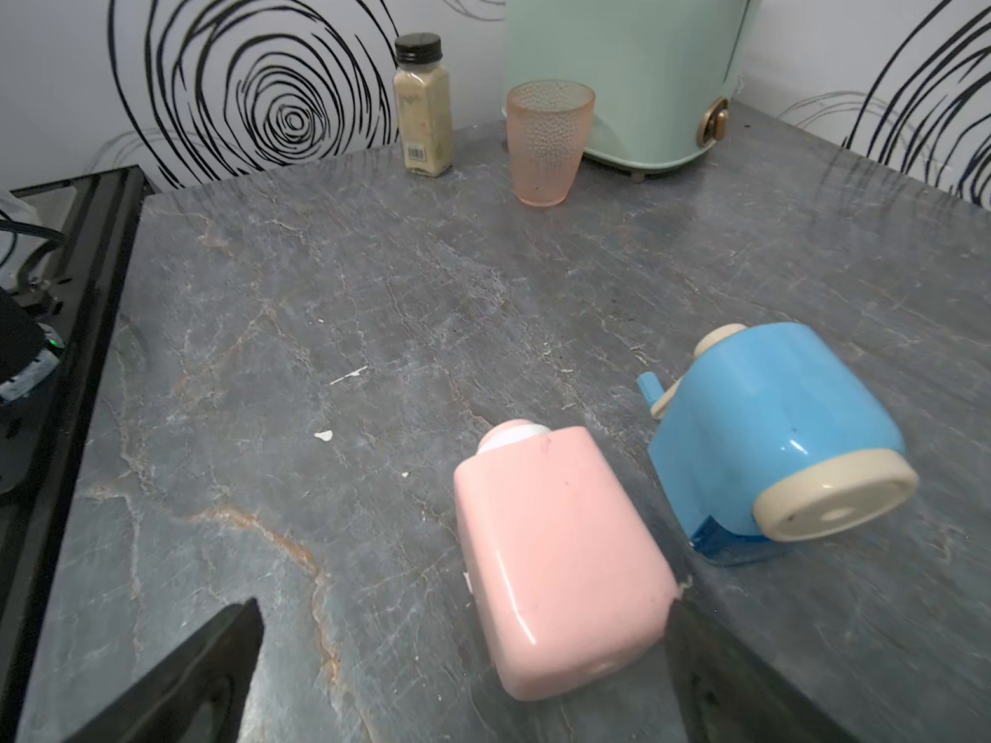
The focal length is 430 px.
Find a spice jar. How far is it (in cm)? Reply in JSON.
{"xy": [422, 77], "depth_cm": 38.4}
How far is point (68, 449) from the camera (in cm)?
25.2
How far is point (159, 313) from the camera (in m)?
0.329
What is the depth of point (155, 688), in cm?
6.8
